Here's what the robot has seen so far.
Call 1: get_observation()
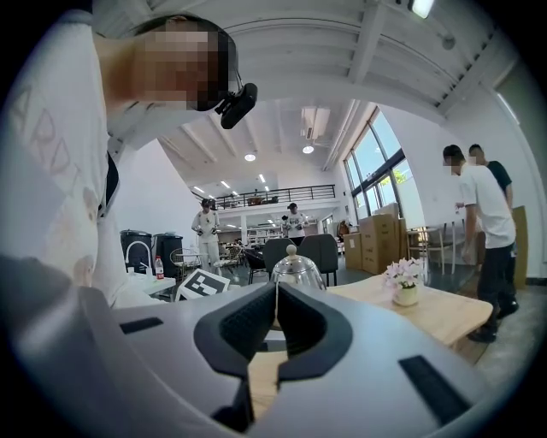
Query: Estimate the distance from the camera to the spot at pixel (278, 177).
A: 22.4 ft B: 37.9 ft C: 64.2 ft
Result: A
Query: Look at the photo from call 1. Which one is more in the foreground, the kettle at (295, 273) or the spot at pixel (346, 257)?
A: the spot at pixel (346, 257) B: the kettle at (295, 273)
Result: B
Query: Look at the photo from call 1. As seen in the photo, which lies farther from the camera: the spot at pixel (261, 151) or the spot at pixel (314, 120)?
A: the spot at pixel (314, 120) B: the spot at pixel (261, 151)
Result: B
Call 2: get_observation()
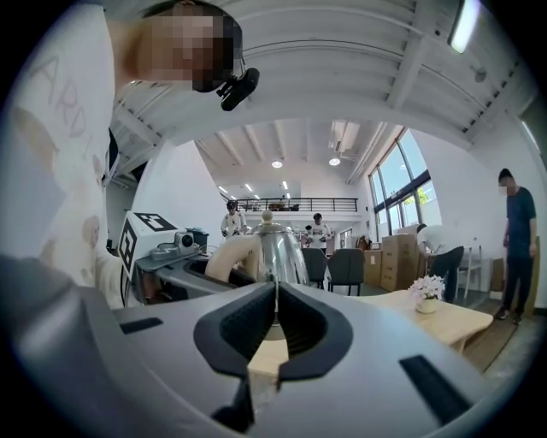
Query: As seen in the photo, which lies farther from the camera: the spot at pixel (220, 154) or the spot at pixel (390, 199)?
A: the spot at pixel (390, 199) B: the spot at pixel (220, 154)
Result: B
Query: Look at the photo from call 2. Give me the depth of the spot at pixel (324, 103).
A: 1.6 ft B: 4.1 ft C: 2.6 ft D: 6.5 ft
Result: B
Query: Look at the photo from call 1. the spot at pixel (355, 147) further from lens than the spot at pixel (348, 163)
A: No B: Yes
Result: A
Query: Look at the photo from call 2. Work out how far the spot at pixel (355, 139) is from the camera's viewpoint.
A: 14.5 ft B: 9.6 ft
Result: A
